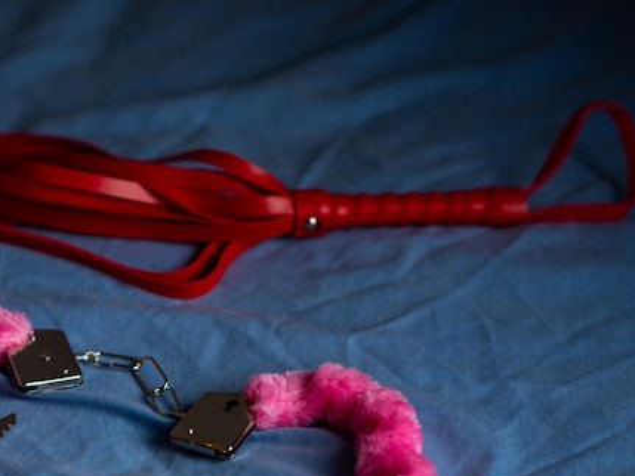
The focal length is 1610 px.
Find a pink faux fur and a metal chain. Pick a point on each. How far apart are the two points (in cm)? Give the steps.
Pink faux fur: pixel (376, 460), depth ≈ 61.9 cm
Metal chain: pixel (135, 368), depth ≈ 69.4 cm
Difference in the image plane ≈ 10.2 cm
Depth difference = 69.4 - 61.9 = 7.5 cm
Distance = √(difference in the image plane² + depth difference²) = √(10.2² + 7.5²) = 12.7 cm
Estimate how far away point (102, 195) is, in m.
0.774
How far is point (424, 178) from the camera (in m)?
0.831
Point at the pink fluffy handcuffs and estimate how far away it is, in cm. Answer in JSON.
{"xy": [268, 405], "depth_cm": 65.1}
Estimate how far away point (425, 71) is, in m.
0.903
